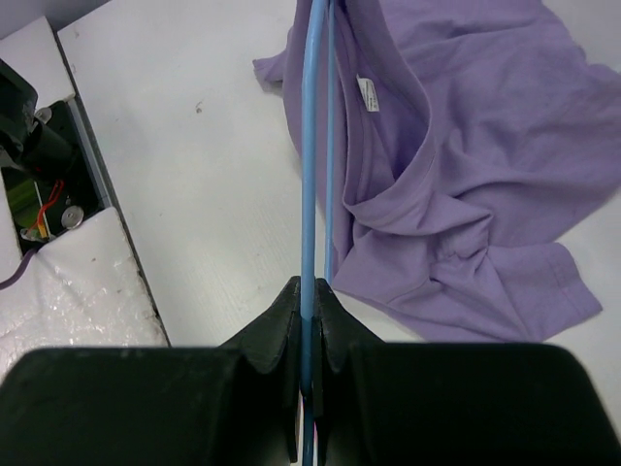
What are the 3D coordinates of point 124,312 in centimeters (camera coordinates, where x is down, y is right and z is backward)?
(8.6, -19.5, -40.7)

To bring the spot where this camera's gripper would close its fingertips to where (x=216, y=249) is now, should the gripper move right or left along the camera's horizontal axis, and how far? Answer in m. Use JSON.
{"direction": "left", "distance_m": 0.097}

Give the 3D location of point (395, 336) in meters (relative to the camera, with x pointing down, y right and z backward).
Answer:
(0.096, 0.081, -0.350)

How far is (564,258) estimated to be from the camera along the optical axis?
33.7 cm

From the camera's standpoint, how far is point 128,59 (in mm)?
536

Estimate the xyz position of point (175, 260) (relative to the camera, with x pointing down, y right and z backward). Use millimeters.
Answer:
(32, -144, -417)

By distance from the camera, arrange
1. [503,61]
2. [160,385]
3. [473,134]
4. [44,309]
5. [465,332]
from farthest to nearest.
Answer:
[44,309] → [503,61] → [473,134] → [465,332] → [160,385]

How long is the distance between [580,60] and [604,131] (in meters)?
0.067

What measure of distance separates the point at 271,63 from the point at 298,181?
17.0 cm

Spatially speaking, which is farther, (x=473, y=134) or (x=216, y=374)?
(x=473, y=134)

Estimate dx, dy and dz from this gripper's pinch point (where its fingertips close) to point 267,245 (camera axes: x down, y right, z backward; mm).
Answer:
(-6, -42, -254)

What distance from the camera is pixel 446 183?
14.47 inches

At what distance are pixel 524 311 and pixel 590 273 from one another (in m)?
0.069

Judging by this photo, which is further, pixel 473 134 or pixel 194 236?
pixel 194 236

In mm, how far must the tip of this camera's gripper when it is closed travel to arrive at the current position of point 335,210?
209

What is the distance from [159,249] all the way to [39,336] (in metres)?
0.162

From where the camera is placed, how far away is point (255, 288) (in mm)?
390

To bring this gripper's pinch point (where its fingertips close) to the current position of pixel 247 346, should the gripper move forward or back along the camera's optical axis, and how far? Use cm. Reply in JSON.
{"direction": "back", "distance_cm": 6.9}

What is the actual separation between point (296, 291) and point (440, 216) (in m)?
0.239

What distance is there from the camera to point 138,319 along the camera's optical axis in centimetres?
40.1

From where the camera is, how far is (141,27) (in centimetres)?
55.3

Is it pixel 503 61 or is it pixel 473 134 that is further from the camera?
pixel 503 61

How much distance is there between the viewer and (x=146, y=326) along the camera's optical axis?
1.303 ft

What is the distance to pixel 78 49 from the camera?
22.16 inches

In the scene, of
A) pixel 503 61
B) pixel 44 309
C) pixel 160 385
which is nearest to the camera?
pixel 160 385

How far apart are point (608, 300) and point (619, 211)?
0.087 m

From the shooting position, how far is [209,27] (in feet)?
1.731
